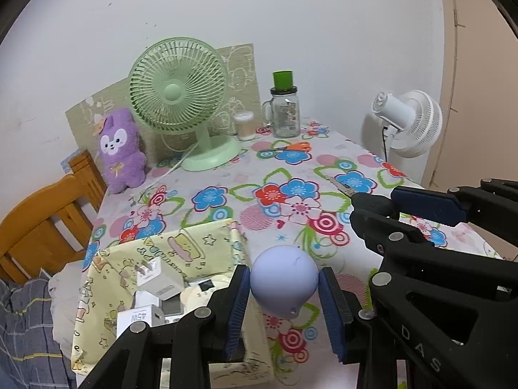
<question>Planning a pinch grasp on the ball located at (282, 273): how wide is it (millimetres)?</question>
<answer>37 millimeters</answer>
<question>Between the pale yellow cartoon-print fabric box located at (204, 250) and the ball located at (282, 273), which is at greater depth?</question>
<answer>the pale yellow cartoon-print fabric box</answer>
